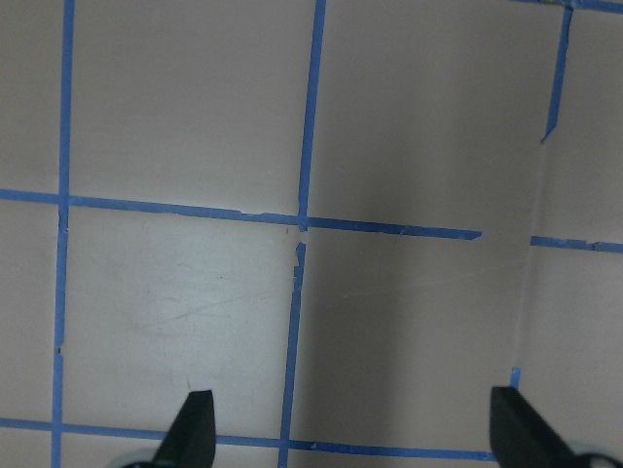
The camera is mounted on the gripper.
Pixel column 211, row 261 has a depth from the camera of 18.3 inches.
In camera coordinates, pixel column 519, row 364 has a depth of 19.0 inches.
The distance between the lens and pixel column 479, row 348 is 18.9 inches.
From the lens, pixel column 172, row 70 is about 17.5 inches away.
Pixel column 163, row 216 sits 18.1 inches from the camera.
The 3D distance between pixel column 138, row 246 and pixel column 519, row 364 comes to 16.5 inches.
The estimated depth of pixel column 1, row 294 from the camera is 18.2 inches.
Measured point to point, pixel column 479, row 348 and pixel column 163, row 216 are 14.1 inches apart.
